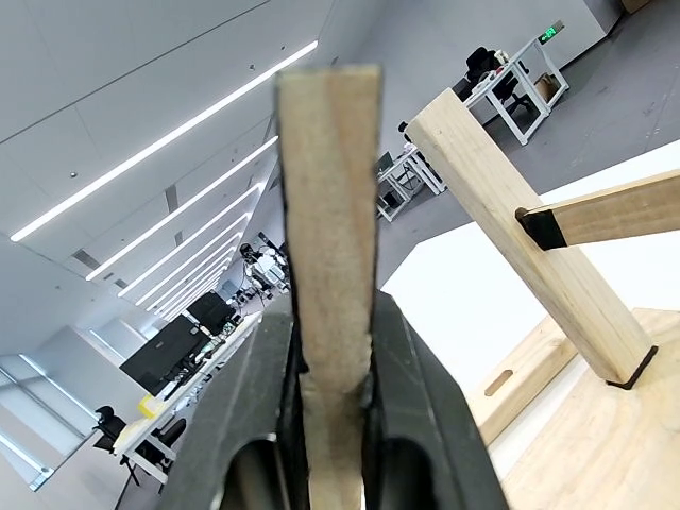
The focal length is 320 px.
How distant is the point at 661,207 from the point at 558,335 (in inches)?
6.32

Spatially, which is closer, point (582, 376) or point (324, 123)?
point (324, 123)

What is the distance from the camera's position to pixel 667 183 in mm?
132

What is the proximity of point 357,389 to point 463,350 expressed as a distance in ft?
1.166

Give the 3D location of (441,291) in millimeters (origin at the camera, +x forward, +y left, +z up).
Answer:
(533, -176, -25)

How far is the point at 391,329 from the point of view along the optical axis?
7.3 cm

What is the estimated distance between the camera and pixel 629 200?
0.148 metres

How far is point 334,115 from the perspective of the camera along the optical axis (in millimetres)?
48

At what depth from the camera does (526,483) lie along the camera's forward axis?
0.646ft

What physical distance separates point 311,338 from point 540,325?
0.991 feet

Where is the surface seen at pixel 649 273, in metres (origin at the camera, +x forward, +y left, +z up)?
(0.273, -0.268, 0.003)

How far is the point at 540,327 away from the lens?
29.1 centimetres

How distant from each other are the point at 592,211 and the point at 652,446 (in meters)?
0.125

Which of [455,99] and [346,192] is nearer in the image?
[346,192]

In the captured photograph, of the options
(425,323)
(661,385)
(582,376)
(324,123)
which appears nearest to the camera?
(324,123)

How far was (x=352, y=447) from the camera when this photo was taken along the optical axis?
0.071 m

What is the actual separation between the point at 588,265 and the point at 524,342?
0.110m

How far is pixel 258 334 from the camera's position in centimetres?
7.0

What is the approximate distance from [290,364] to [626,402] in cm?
22.8

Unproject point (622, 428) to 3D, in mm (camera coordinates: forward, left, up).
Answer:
(181, -162, -86)

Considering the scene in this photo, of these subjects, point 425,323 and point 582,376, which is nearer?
point 582,376

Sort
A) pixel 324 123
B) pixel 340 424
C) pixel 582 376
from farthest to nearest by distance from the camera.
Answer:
pixel 582 376 → pixel 340 424 → pixel 324 123

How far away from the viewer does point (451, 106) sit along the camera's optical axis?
0.691 ft
